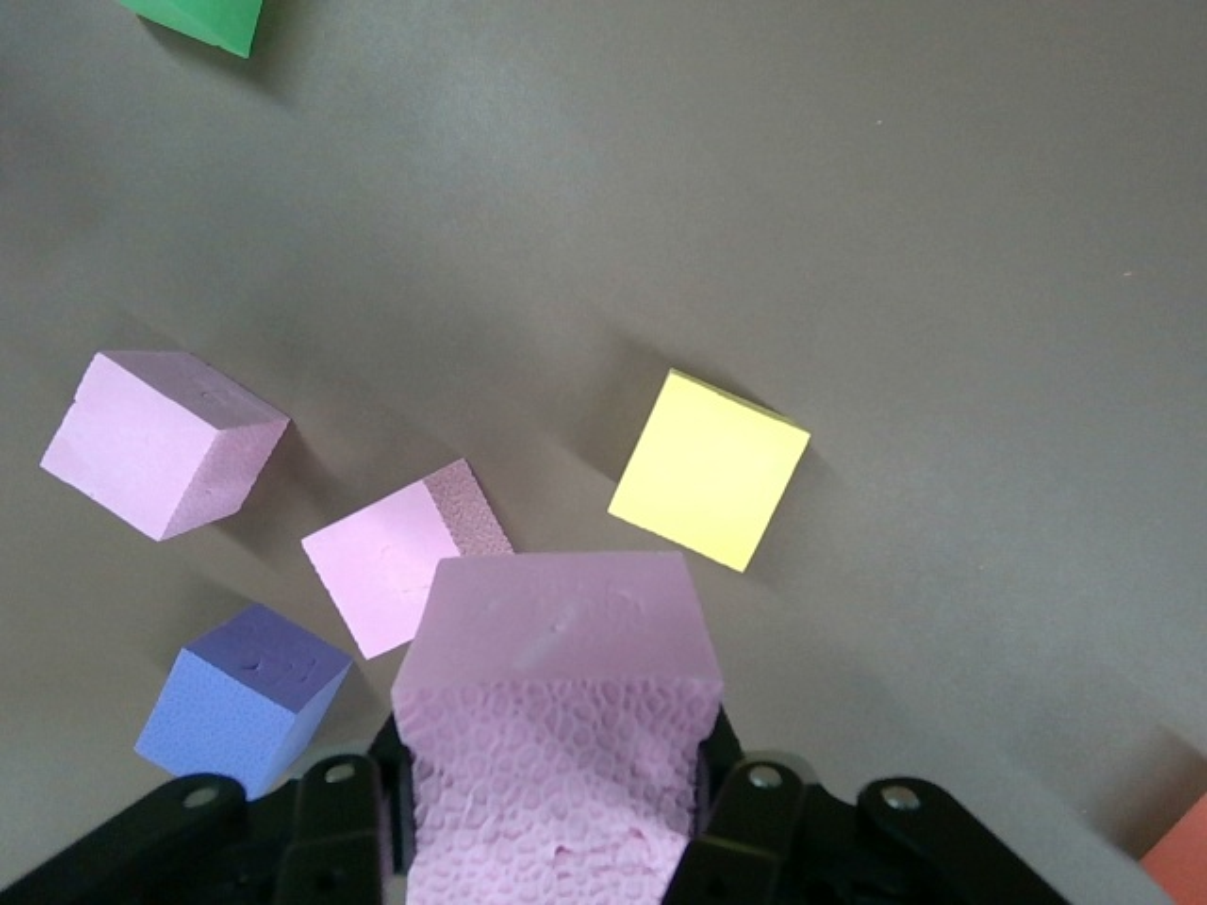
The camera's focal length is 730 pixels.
The lilac block at x=559, y=683 is fixed in place. Closer to the camera or farther from it: which way does the pink block at x=161, y=438 have to go to reach it?
[1] closer
[2] farther

1

The pink block at x=161, y=438 is the target. Which way does the lilac block at x=559, y=683 have to move in the image to reach it, right or left?
[1] left
[2] right

1

Would the gripper, opening to 10cm, be wide enough for the yellow block at x=713, y=460?
[1] Yes
[2] No

1

Imagine someone sliding the pink block at x=161, y=438 over to the yellow block at x=713, y=460. Right or left, in the image?
[1] right
[2] left

1

To get to the lilac block at x=559, y=683, does the pink block at x=161, y=438 need to travel up or down in the frame?
[1] up
[2] down

2

From where the camera sits, is the yellow block at x=713, y=460 farther or closer than the lilac block at x=559, y=683?
[1] closer
[2] farther

2

As the frame is displayed, does the lilac block at x=559, y=683 sit down or up from the yellow block at x=713, y=460?
[1] up
[2] down

2

